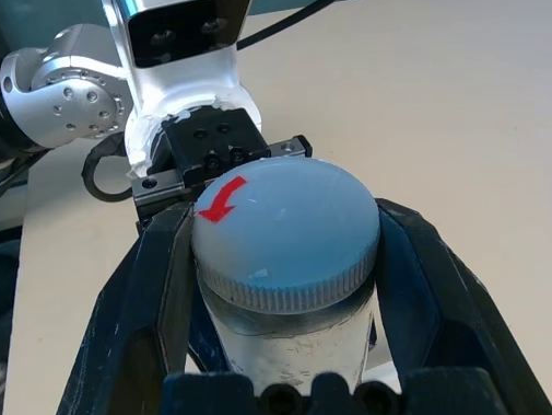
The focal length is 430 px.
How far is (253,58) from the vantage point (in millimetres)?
609

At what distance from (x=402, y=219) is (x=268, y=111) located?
1.367ft

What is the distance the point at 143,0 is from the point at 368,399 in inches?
5.07

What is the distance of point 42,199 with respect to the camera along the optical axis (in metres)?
0.382

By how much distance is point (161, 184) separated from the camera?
172 mm

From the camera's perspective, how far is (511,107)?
51.0 cm

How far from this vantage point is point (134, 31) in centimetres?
14.1

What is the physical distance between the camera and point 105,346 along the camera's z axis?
73 millimetres

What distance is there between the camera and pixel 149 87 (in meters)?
0.182

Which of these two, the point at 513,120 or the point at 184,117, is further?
the point at 513,120

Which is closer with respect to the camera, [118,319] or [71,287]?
[118,319]

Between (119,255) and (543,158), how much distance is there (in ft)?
1.350

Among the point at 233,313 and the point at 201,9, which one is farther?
the point at 201,9

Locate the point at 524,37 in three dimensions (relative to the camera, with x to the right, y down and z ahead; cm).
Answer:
(37.2, -25.5, 65.7)

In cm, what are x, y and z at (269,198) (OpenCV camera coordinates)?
(-0.2, -0.2, 11.3)

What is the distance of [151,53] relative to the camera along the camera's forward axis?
0.156 metres

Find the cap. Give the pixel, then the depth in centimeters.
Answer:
[288, 229], 10.5 centimeters

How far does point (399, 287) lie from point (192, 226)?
5.2cm
